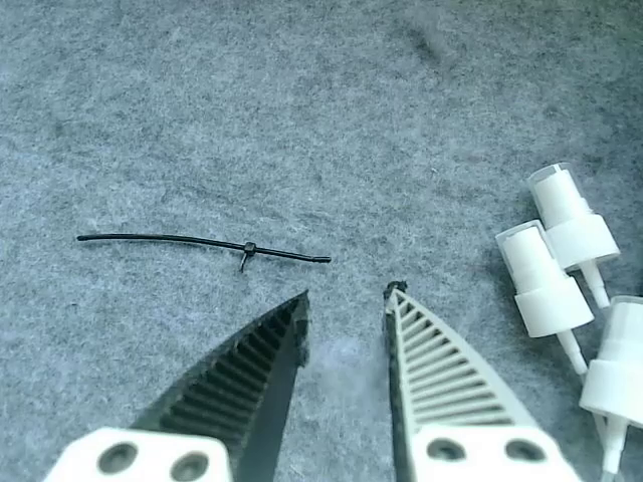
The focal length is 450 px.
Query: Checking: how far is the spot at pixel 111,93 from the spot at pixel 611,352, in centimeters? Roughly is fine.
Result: ~24 centimeters
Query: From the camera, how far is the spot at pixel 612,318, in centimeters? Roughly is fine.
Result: Close to 16 centimeters.
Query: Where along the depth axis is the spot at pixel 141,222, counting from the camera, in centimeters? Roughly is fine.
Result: Its depth is about 20 centimeters.
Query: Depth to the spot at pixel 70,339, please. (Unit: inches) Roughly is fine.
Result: Its depth is about 7 inches.
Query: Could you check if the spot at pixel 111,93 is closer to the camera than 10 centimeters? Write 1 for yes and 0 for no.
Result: 0
